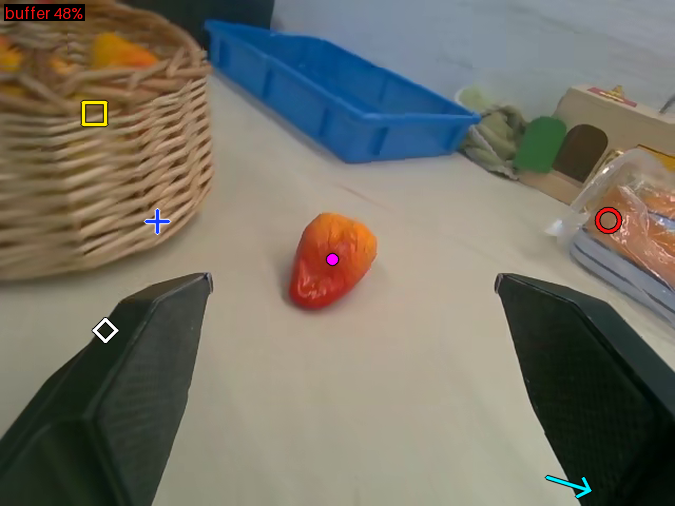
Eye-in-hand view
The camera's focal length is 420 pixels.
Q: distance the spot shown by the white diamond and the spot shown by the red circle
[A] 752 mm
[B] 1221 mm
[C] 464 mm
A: [C] 464 mm
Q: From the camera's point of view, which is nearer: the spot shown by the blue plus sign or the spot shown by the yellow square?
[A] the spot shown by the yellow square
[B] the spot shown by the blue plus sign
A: [A] the spot shown by the yellow square
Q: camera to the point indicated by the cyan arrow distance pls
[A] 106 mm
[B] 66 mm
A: [B] 66 mm
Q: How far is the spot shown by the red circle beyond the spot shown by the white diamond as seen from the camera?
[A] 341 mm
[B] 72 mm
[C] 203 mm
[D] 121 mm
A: [A] 341 mm
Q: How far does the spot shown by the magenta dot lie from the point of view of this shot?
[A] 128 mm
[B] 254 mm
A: [B] 254 mm
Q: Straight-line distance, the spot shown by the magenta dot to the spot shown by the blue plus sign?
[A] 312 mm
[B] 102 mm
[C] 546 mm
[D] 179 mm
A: [B] 102 mm
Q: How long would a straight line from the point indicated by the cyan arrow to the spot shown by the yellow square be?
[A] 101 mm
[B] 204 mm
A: [B] 204 mm
